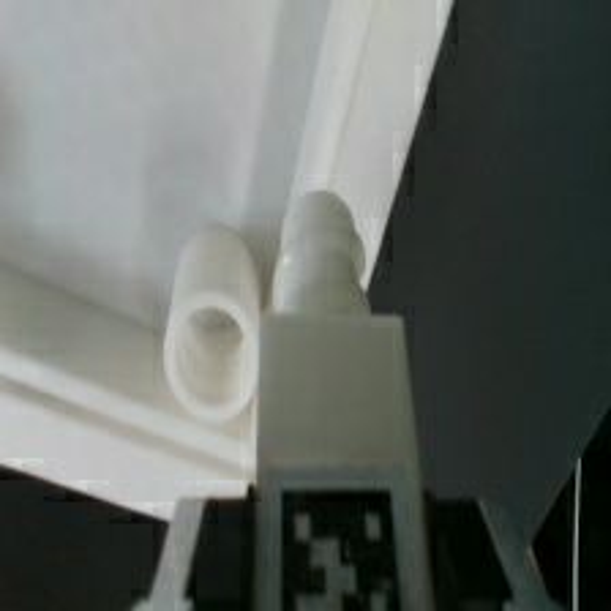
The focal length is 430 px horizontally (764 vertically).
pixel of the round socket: (214, 328)
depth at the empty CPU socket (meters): No empty CPU socket in view.
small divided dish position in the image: Small divided dish not found.
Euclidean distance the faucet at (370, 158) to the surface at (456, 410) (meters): Can't see any faucet.
